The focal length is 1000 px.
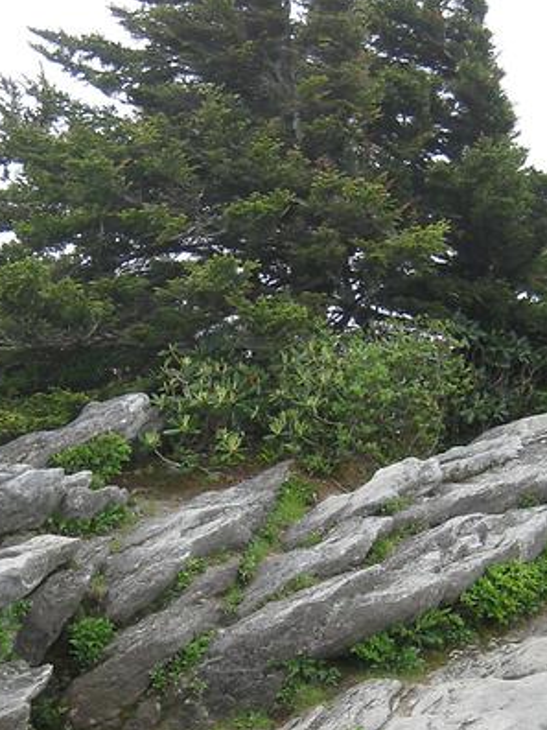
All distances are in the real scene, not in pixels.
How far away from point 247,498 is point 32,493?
320 centimetres

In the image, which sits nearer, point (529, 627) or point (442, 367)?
point (529, 627)

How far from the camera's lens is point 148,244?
20.6 metres

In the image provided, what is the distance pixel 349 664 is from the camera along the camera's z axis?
1205 centimetres

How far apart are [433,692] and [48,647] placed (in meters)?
4.82

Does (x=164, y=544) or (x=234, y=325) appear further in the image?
(x=234, y=325)

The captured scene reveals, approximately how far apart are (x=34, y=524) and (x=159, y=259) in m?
8.03

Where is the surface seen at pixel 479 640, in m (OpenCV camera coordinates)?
(2.58, 3.44, 12.29)

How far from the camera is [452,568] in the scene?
1258 centimetres

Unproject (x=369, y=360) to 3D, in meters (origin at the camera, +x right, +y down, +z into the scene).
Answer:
(1.57, -0.03, 16.89)

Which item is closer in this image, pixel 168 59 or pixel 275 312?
pixel 275 312

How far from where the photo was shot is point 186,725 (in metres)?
11.7

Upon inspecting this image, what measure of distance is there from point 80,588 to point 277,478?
4116 mm

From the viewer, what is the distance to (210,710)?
1175cm

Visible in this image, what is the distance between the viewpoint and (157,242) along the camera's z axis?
2030cm

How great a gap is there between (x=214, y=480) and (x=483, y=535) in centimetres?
483

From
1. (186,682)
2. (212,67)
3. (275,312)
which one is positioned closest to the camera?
(186,682)

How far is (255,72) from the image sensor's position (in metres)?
23.9

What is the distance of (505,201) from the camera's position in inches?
803

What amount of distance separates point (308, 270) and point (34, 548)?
9.91 metres

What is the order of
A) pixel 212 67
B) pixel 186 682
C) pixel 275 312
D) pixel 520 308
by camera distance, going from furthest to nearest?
pixel 212 67 > pixel 520 308 > pixel 275 312 > pixel 186 682

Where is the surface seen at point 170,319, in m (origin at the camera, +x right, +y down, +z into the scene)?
(-1.84, -0.76, 17.95)

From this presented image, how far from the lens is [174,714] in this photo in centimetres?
1180
